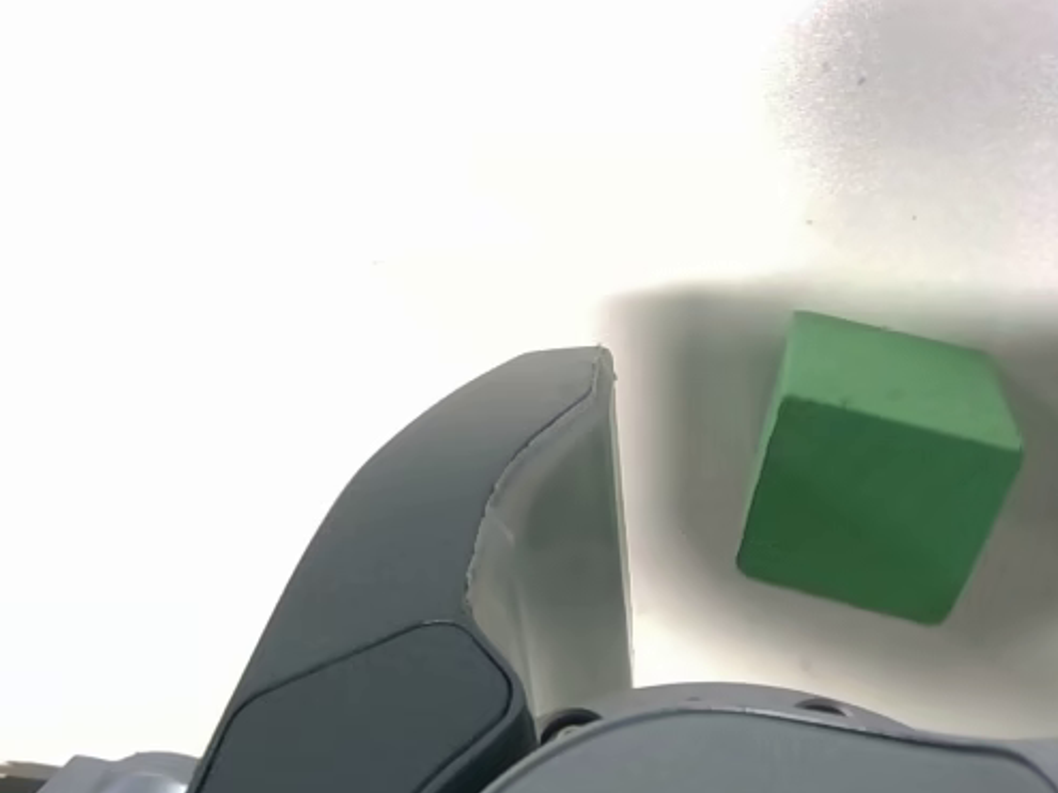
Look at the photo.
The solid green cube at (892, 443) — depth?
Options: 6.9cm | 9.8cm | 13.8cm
13.8cm

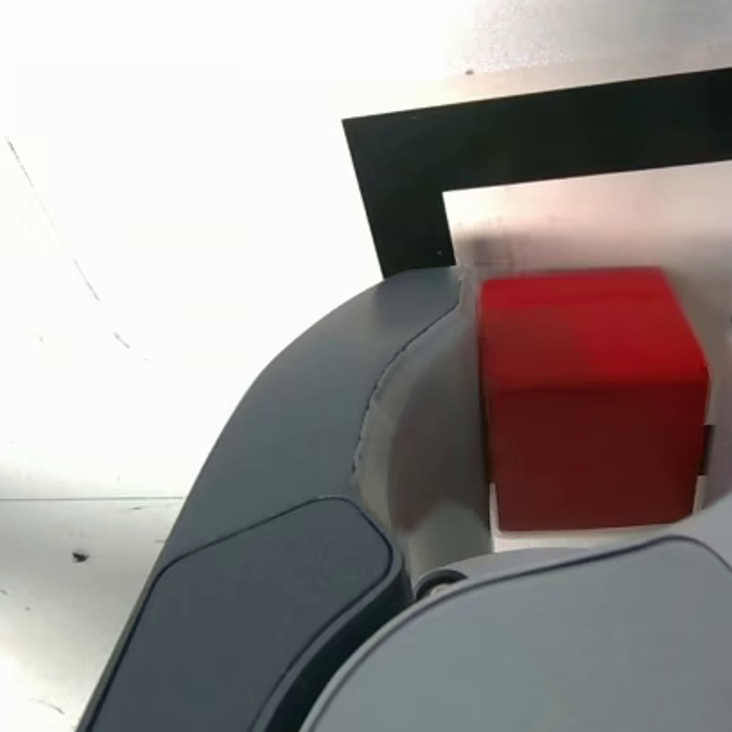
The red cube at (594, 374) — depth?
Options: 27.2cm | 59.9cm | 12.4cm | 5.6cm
12.4cm

